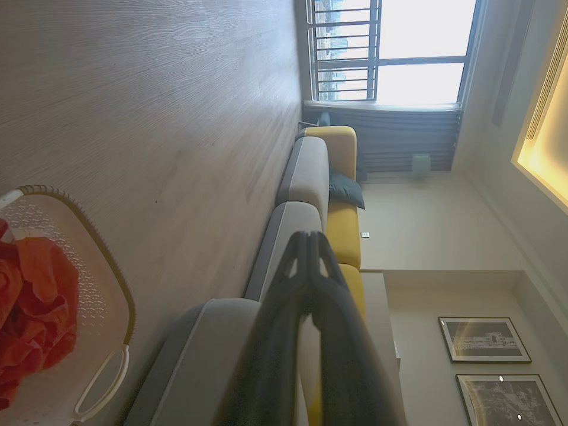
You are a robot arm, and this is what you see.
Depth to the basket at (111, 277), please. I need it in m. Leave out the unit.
0.49
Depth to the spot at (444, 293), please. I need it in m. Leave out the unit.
2.69
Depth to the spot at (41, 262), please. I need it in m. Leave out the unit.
0.42
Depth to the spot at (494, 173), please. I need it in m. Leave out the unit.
3.21
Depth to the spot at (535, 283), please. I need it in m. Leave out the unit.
2.31
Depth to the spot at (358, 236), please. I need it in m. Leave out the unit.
2.54
